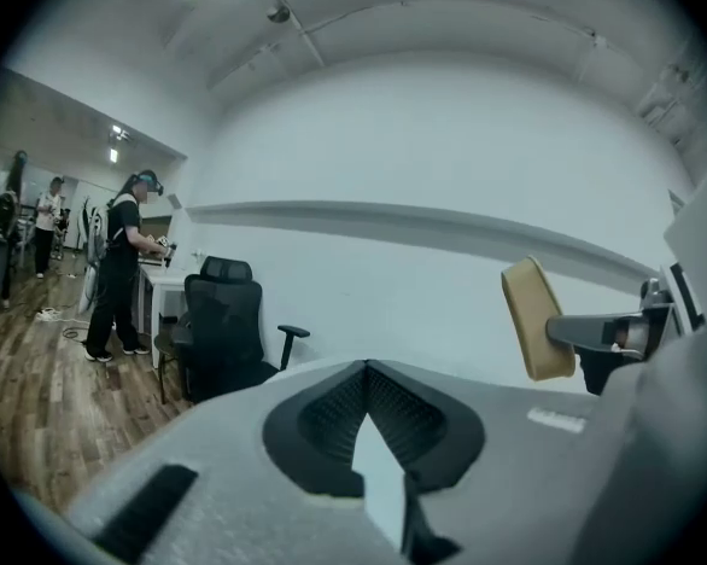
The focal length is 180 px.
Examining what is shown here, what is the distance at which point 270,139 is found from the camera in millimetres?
1191

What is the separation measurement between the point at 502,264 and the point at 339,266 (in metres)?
0.900

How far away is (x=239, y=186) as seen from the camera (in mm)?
1268

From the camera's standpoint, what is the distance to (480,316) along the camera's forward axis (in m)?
0.808

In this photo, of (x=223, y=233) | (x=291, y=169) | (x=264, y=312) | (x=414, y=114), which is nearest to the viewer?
(x=414, y=114)

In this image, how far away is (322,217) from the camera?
1138 mm

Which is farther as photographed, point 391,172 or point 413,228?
point 413,228

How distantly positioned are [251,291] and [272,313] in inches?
8.39

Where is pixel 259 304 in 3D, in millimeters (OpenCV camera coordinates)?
(-671, 164, 1229)

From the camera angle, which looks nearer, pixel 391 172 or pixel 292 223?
pixel 391 172

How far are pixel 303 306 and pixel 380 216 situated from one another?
736 millimetres

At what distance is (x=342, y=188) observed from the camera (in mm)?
928

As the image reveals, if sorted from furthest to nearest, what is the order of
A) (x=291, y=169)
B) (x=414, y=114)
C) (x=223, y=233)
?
(x=223, y=233) > (x=291, y=169) > (x=414, y=114)

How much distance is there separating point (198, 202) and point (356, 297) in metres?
2.026

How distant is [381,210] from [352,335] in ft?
2.368

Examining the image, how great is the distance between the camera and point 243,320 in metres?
1.105

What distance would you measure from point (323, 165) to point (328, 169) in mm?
52

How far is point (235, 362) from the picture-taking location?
98.1 cm

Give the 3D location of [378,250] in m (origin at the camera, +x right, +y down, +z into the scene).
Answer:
(0.139, -0.180, 1.006)

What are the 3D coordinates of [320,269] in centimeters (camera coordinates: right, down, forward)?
(-20.8, -7.9, 112.6)

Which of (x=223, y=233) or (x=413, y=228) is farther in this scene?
(x=223, y=233)

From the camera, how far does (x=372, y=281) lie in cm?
101.0

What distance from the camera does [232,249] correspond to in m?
1.457
